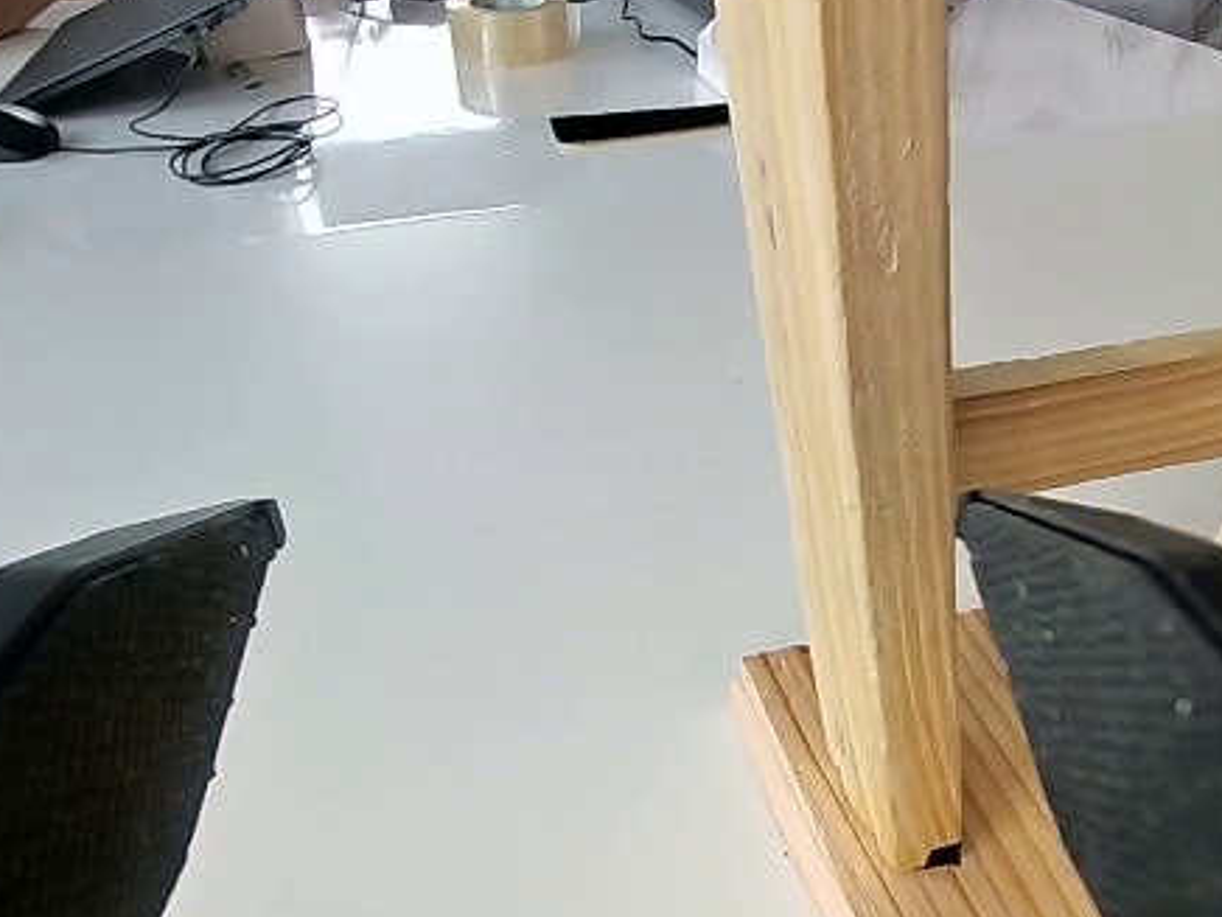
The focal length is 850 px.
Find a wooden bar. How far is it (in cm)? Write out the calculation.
Pixel: (1052, 422)
Edge pixels: (1196, 334), (1216, 456)
Apparent size = √((1216 − 1196)² + (456 − 334)²) = 124 px
True size ≈ 2.4 cm
Depth = focal length × true size ÷ apparent size = 850 × 2.4 ÷ 124 = 16.5 cm
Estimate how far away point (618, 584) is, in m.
0.299
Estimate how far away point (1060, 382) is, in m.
0.153
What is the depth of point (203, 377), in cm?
40.4
